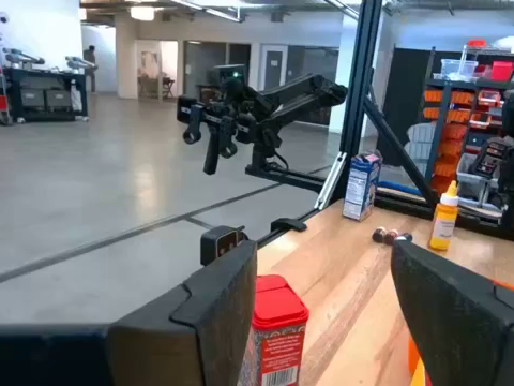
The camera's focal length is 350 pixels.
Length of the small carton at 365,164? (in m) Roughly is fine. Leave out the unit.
0.13
